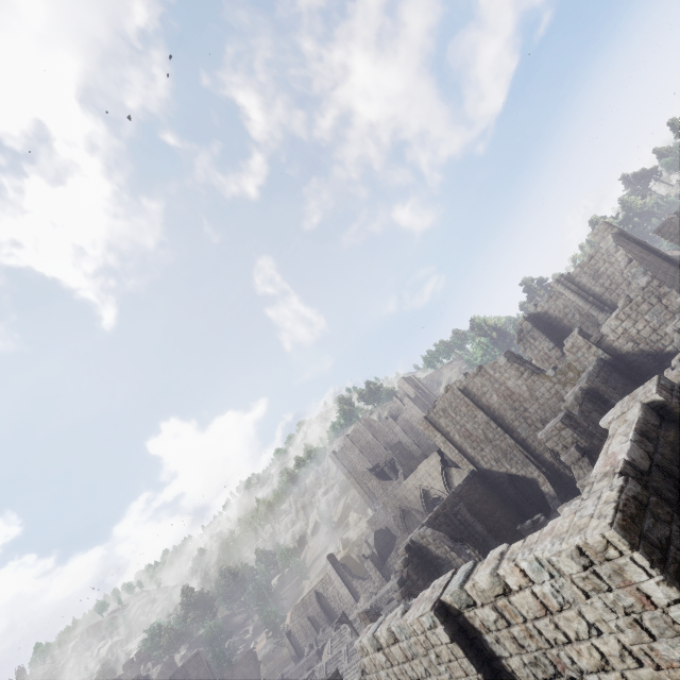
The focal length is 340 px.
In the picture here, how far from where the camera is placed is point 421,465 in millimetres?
34062

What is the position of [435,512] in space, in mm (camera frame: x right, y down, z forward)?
(7128, 12941, 25484)

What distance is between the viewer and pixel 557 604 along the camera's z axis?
18.7ft

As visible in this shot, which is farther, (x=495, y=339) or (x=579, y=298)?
(x=495, y=339)

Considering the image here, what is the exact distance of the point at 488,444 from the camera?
2847 centimetres

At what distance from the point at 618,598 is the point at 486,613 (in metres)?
3.17

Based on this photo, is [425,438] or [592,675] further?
[425,438]

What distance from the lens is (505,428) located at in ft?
88.4

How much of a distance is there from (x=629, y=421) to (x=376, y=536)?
4193 centimetres

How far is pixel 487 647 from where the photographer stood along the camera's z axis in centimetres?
715

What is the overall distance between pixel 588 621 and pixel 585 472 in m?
9.76

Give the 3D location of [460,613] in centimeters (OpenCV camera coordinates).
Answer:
(264, 598, 744)

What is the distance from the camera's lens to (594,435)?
46.6 ft

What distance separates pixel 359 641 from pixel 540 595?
8.12m

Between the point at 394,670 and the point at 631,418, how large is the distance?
9.75 metres

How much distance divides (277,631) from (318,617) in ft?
68.5

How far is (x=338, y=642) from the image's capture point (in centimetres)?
3666

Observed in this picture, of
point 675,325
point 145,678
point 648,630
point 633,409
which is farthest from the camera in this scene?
point 145,678

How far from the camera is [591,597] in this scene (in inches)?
192

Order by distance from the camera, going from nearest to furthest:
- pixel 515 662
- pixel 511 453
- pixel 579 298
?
1. pixel 515 662
2. pixel 511 453
3. pixel 579 298

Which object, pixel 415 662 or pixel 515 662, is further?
pixel 415 662

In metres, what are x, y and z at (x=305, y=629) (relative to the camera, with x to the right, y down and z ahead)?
(-4.51, 37.84, 44.44)

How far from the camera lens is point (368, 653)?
1094 centimetres
